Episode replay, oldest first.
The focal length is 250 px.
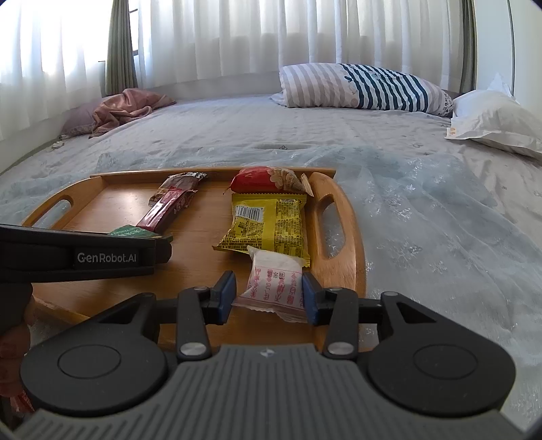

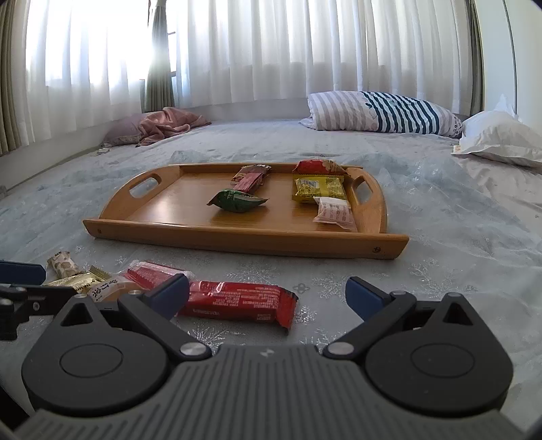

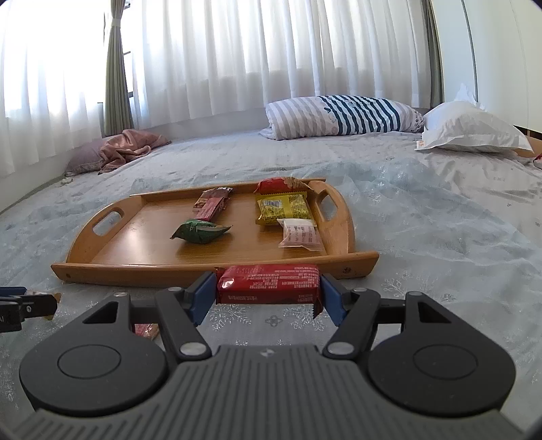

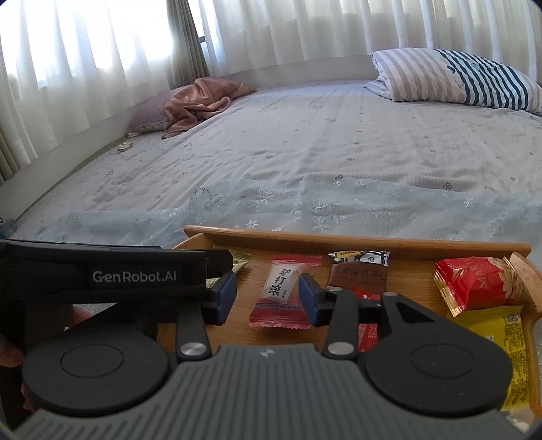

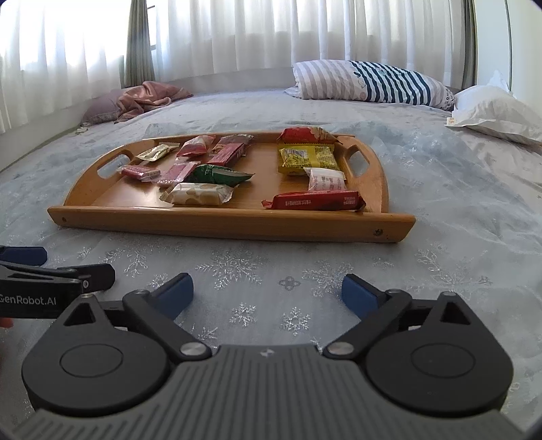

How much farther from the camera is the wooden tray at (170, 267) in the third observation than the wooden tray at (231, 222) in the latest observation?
29 millimeters
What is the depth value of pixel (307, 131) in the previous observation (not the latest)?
around 567 millimeters
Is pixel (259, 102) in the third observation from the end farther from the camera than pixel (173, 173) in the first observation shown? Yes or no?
yes
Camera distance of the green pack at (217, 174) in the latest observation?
around 250 millimeters
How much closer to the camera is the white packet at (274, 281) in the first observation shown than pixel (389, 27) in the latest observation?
1013 millimeters
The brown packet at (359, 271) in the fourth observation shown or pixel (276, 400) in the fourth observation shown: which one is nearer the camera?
pixel (276, 400) in the fourth observation shown
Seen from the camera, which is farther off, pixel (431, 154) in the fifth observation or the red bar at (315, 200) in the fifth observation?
pixel (431, 154) in the fifth observation
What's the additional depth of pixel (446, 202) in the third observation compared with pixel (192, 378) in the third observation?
around 291 millimeters
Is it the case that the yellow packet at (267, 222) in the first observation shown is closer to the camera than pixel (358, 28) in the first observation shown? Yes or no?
yes
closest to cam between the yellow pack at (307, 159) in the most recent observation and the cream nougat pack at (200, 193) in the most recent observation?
the cream nougat pack
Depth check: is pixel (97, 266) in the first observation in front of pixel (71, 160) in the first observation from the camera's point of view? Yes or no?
yes
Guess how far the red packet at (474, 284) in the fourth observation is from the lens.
around 125 millimeters
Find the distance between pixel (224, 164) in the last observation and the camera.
around 292 millimeters
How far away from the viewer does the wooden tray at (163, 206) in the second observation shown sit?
around 341 millimeters
